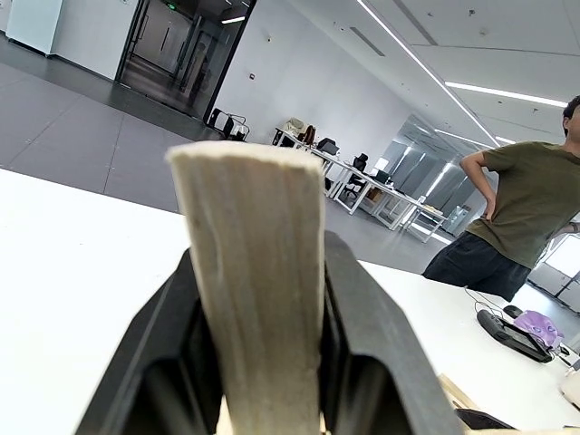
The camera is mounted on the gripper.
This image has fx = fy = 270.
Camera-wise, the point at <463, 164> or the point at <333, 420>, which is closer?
the point at <333, 420>

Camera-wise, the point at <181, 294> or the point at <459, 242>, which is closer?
the point at <181, 294>

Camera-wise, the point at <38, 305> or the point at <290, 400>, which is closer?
the point at <290, 400>

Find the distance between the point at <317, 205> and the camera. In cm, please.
about 5.5 centimetres

